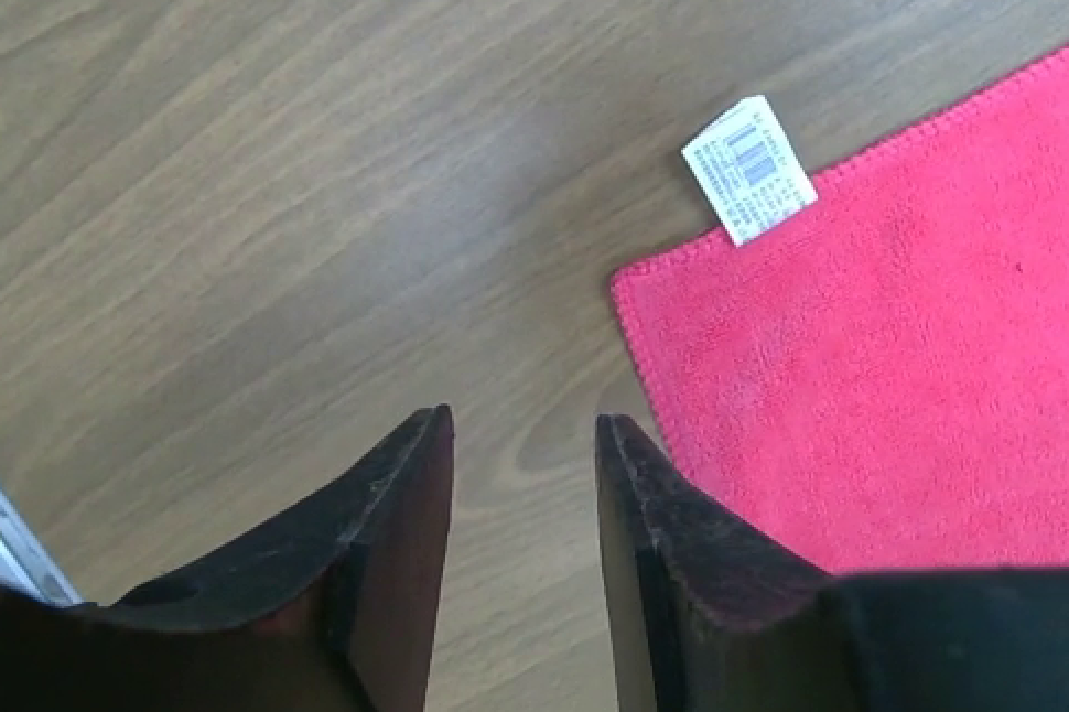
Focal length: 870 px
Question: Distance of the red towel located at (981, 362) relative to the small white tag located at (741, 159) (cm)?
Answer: 8.9

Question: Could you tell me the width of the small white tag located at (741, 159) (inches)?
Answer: 1.0

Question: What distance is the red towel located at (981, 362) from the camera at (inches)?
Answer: 9.4

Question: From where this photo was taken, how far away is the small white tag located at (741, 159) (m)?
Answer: 0.225

